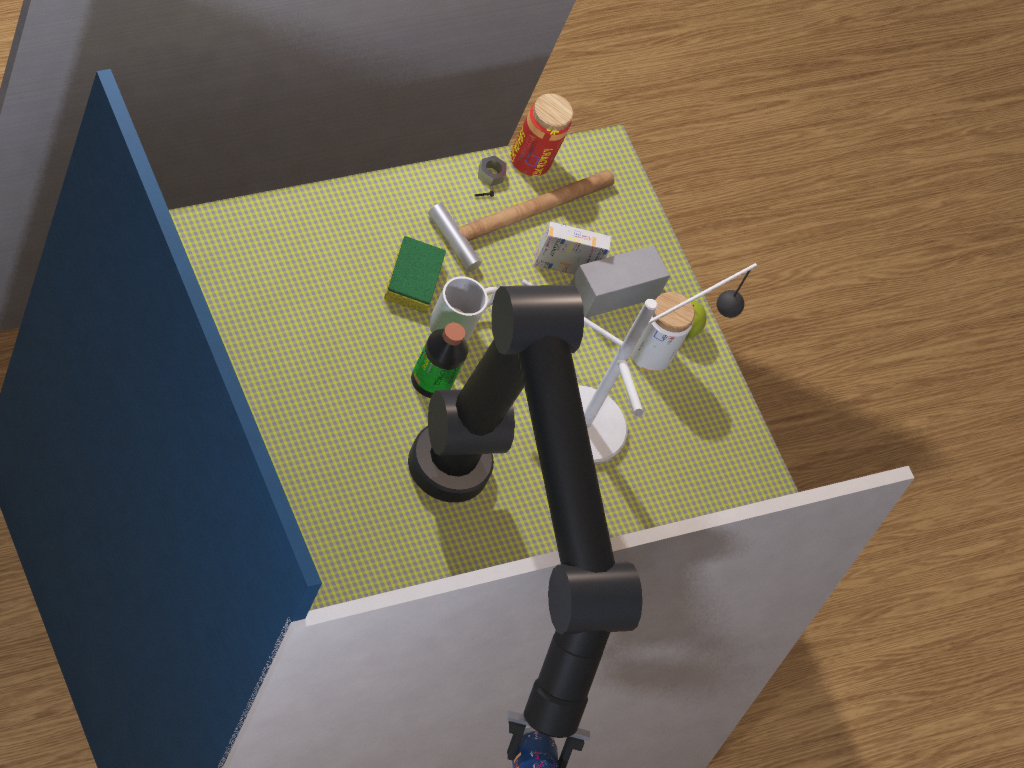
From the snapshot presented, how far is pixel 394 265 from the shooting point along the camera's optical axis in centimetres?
539.3

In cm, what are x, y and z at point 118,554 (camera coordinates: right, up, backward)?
(-56.7, -24.6, -530.5)

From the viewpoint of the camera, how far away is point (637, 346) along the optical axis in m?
5.410

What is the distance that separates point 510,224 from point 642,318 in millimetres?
464

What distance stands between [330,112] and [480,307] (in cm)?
57.0

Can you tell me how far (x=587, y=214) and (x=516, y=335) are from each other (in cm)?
76.9

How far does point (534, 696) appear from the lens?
4869 millimetres

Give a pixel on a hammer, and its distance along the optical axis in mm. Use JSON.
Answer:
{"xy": [510, 216], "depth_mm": 5489}

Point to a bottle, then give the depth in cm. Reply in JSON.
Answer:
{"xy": [440, 360], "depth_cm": 523.2}

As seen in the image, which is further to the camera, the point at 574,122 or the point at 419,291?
the point at 574,122

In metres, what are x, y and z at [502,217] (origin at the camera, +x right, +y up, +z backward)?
(-0.014, 0.248, -5.482)

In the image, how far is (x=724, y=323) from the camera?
6.364 metres

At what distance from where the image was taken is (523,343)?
15.866 ft

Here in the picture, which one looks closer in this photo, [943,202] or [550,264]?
[550,264]

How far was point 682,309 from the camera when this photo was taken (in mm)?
5358

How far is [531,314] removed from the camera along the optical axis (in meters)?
4.826

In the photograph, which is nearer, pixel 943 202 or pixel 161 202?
pixel 161 202

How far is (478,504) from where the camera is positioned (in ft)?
17.180

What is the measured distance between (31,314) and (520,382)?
873 millimetres
